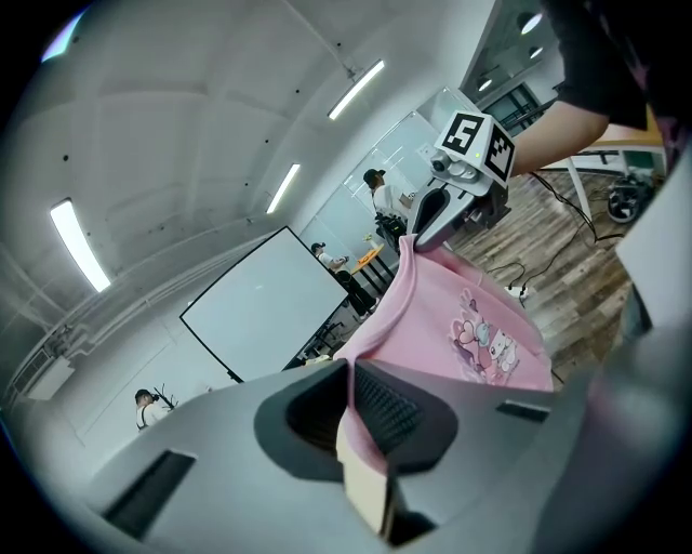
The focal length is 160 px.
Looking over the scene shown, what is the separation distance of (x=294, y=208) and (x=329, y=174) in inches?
53.41

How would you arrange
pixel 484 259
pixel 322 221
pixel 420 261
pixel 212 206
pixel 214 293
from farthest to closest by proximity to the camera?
pixel 322 221, pixel 212 206, pixel 484 259, pixel 214 293, pixel 420 261

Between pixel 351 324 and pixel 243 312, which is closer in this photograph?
pixel 243 312

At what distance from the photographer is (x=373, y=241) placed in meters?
3.27

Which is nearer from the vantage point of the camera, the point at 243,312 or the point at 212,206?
the point at 243,312

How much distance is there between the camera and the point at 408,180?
2984 mm

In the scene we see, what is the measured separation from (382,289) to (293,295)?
239.0cm

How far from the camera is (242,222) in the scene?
2863 millimetres

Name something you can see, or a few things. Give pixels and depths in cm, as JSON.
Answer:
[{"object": "projection screen", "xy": [265, 298], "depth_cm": 123.9}]

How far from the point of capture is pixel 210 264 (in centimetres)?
247.9

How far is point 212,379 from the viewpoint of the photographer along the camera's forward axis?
195.8 cm

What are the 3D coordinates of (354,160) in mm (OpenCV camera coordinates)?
(181, -2655, 3159)

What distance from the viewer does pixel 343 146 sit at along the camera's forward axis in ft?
10.06

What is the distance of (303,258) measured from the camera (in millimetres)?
1449

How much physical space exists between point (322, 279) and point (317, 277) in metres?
0.05

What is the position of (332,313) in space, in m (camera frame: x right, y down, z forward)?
(-0.123, 0.307, 1.461)

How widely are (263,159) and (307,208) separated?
1640mm

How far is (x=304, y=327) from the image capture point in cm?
132.5
